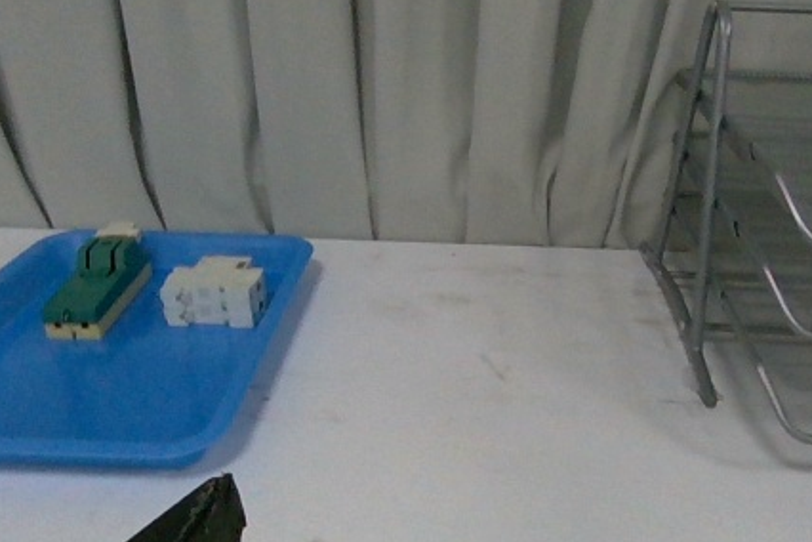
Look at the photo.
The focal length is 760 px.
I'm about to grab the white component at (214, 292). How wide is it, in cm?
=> ~8.4 cm.
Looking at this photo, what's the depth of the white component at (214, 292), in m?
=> ~0.628 m.
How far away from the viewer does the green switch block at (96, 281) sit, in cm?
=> ~64.2 cm.
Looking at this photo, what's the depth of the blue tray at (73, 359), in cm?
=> ~59.5 cm.
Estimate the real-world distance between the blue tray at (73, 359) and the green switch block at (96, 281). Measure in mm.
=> ~80 mm.
